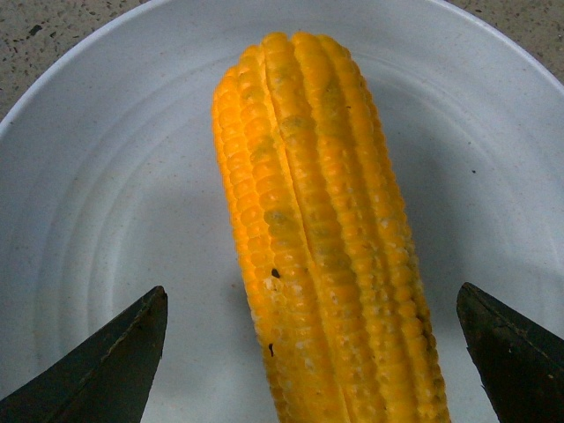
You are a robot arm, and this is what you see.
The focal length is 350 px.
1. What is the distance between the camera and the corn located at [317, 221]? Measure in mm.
~84 millimetres
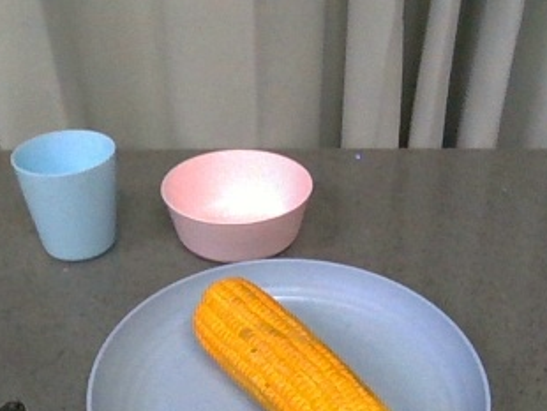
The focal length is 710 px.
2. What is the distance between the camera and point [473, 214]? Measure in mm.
~607 millimetres
